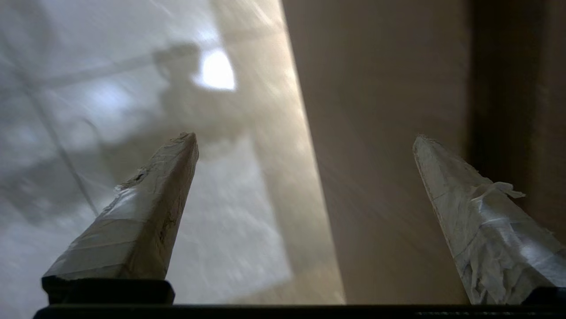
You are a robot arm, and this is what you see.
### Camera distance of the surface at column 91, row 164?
About 534mm

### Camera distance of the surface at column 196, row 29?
About 510mm

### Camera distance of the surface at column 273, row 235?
About 671mm

